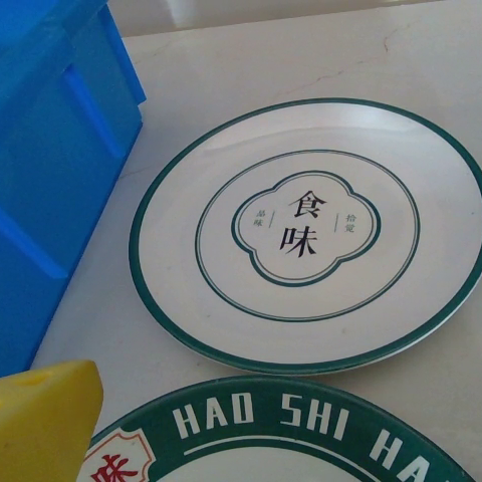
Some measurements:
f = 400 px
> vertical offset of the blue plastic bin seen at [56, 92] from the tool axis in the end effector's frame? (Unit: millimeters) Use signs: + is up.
51
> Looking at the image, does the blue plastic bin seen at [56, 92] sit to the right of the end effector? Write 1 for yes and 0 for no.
0
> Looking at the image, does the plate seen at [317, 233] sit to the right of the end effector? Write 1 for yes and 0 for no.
1
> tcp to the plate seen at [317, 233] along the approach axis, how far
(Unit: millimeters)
116
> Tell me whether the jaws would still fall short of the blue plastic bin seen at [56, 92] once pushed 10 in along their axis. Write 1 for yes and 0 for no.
0
